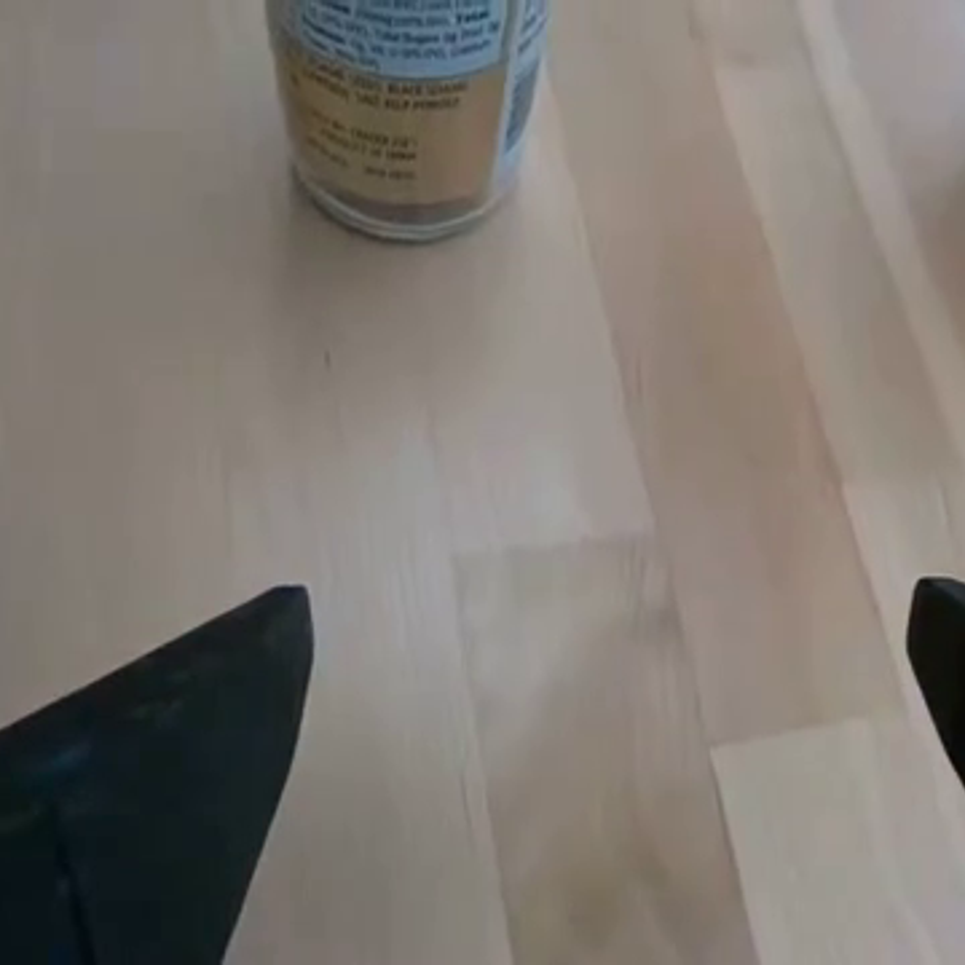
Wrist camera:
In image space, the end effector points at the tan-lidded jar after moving up.
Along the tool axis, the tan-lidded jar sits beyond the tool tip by 9.1 centimeters.
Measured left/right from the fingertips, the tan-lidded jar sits 3.5 centimeters left.
